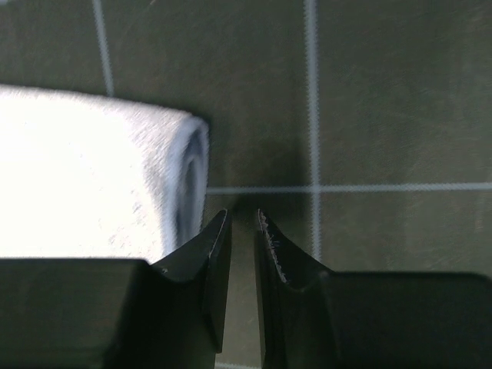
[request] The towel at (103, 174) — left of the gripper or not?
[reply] yes
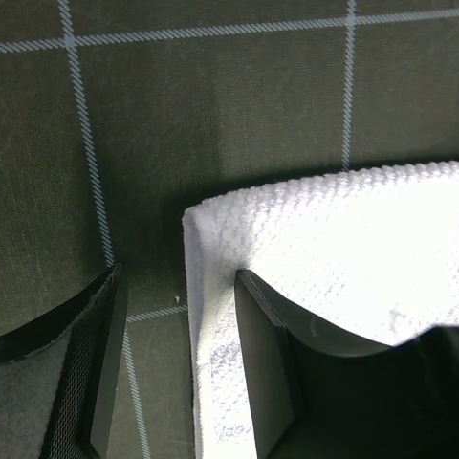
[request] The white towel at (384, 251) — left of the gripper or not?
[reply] no
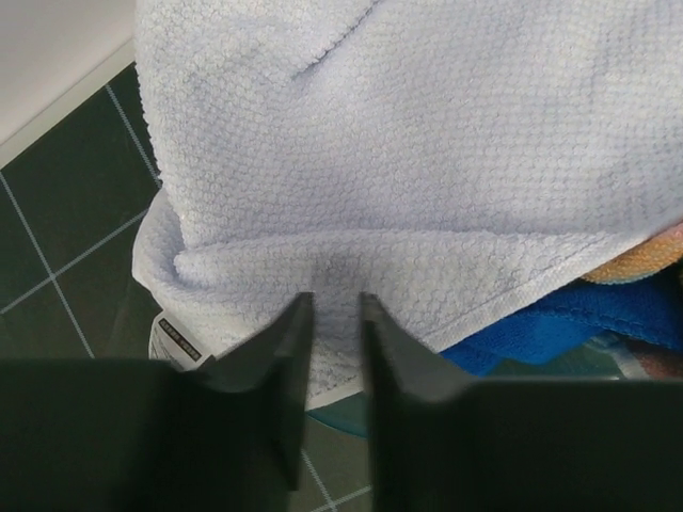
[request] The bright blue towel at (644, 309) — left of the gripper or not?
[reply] no
